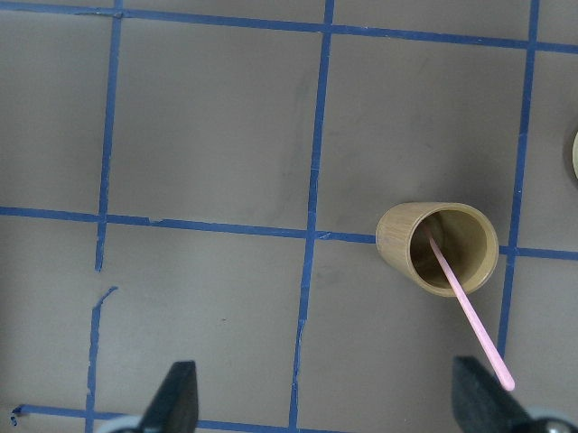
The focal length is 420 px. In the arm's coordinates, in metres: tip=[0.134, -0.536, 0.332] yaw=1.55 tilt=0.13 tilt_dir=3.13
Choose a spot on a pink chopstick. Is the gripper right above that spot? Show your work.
Pink chopstick: pixel (502, 373)
Spot straight below the gripper: (303, 271)
Error right in the image ~ 0.133 m
Error up in the image ~ -0.052 m
Image right, in the arm's axes = (cos(yaw), sin(yaw)) = (cos(1.55), sin(1.55)) = (0.021, 1.000)
Image up, in the arm's axes = (-sin(yaw), cos(yaw)) = (-1.000, 0.021)
Move = error right * image right + error up * image up = 0.133 * (0.021, 1.000) + (-0.052) * (-1.000, 0.021) = (0.055, 0.132) m
New position = tip + move = (0.134, -0.536) + (0.055, 0.132) = (0.189, -0.404) m
Length of the move = sqrt(0.055**2 + 0.132**2) = 0.143 m
Lined up (within 0.02 m)? 0.143 >= 0.02, so no
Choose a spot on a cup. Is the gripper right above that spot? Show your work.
Cup: pixel (464, 234)
Spot straight below the gripper: (303, 271)
Error right in the image ~ 0.160 m
Error up in the image ~ 0.041 m
Image right, in the arm's axes = (cos(yaw), sin(yaw)) = (cos(1.55), sin(1.55)) = (0.021, 1.000)
Image up, in the arm's axes = (-sin(yaw), cos(yaw)) = (-1.000, 0.021)
Move = error right * image right + error up * image up = 0.160 * (0.021, 1.000) + 0.041 * (-1.000, 0.021) = (-0.038, 0.161) m
New position = tip + move = (0.134, -0.536) + (-0.038, 0.161) = (0.096, -0.375) m
Length of the move = sqrt((-0.038)**2 + 0.161**2) = 0.165 m
Lined up (within 0.02 m)? 0.165 >= 0.02, so no
